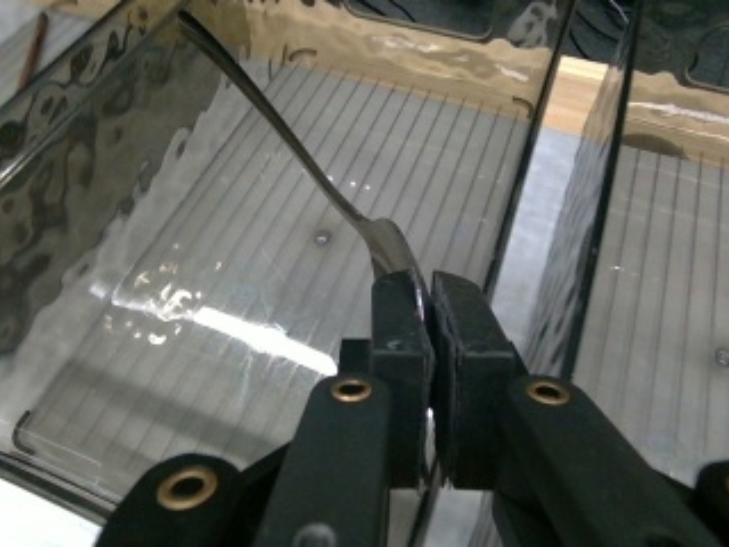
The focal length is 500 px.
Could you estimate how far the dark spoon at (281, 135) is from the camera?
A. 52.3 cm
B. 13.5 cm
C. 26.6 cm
C. 26.6 cm
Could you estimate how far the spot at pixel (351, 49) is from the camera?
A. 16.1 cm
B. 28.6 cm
B. 28.6 cm
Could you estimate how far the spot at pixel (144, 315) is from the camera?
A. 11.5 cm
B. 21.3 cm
B. 21.3 cm
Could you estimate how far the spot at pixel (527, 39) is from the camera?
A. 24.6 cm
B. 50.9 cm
A. 24.6 cm
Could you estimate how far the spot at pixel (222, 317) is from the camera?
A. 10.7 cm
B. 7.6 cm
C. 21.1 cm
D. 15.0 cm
C. 21.1 cm
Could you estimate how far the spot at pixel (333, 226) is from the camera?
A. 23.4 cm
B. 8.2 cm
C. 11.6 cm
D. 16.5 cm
A. 23.4 cm
